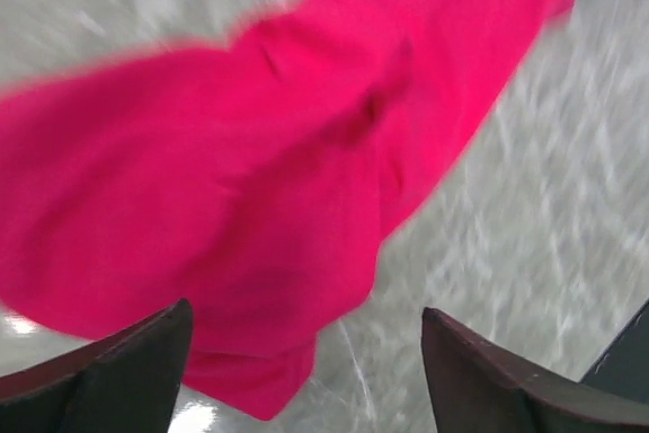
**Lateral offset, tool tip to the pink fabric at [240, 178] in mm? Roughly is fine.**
left 43 millimeters

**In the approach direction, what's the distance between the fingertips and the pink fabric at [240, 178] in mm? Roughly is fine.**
118 millimeters

